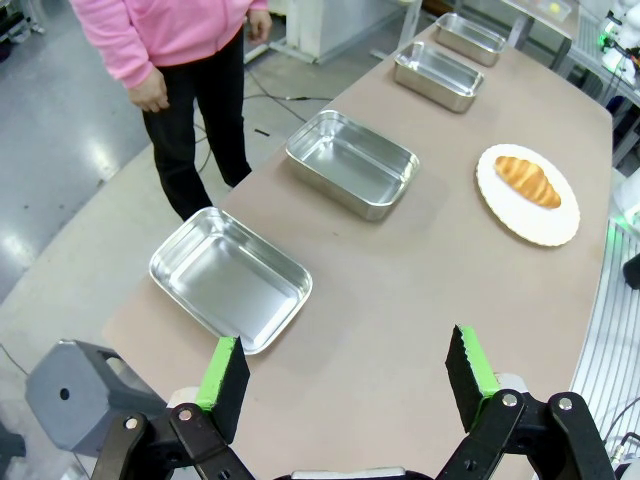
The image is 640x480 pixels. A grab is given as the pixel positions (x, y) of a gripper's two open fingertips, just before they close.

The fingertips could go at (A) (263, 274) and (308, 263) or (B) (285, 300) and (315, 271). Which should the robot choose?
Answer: A

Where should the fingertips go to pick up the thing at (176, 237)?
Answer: [[241, 259], [262, 230]]

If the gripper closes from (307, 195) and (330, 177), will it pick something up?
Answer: Yes

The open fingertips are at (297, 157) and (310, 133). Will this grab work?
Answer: No

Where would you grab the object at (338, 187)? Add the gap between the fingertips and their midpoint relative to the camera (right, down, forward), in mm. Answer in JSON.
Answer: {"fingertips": [[387, 178], [419, 196]], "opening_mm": 57, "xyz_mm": [128, -88, 542]}

